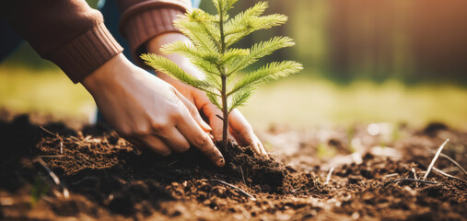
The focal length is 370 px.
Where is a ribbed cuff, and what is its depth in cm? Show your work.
Pixel: (87, 52)
Edge pixels: (60, 67), (114, 39)
Size in the image = √((114 − 60)² + (67 − 39)²) = 61 px
Actual size ≈ 6.7 cm
Distance = focal length × actual size / size in the image = 370 × 6.7 / 61 = 40.6 cm
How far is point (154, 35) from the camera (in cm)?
54.0
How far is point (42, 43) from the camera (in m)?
0.396
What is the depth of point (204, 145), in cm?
41.0
